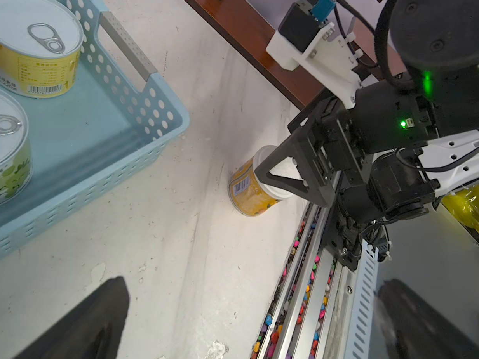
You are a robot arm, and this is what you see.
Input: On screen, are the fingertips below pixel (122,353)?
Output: no
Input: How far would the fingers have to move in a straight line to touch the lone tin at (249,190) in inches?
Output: 8.8
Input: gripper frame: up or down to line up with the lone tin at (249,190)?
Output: down
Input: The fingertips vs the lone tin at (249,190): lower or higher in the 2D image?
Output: lower
